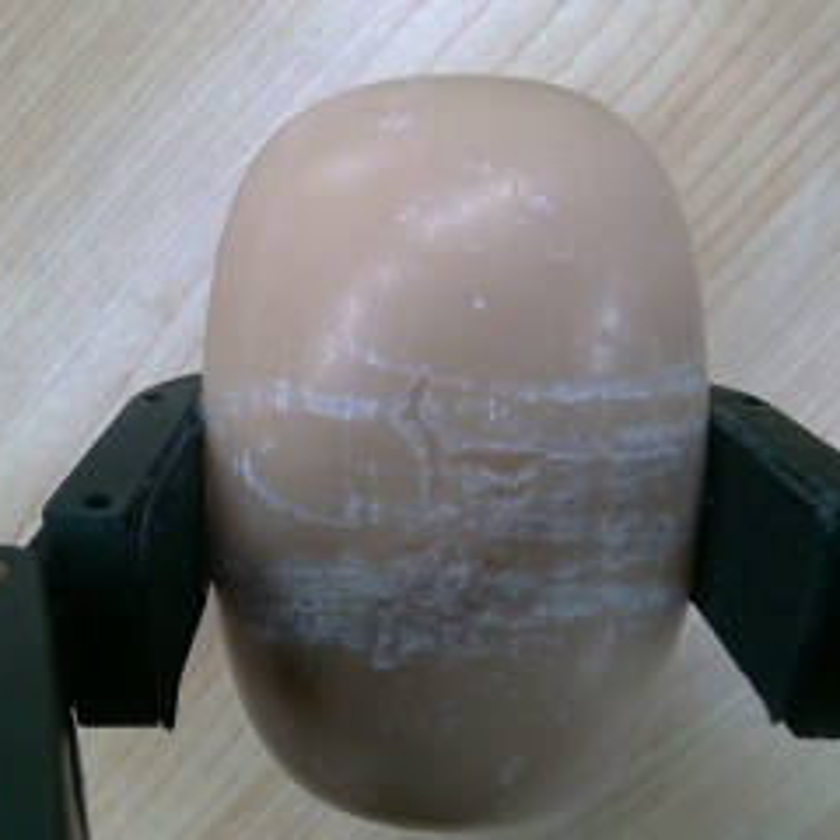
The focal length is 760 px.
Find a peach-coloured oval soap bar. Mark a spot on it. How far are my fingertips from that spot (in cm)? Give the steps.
Where the fingertips would meet: pixel (432, 433), depth ≈ 11.2 cm
Peach-coloured oval soap bar: pixel (453, 351), depth ≈ 6.5 cm
Ahead = object depth − fingertip depth = 6.5 − 11.2 = -4.7 cm
Right of the fingertips ≈ -0.2 cm
Down from the fingertips ≈ -0.8 cm
Total distance = √(ahead² + right² + down²) = √((-4.7)² + (-0.2)² + (-0.8)²) = 4.8 cm
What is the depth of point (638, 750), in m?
0.158
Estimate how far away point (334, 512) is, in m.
0.070
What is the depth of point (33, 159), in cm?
14.2
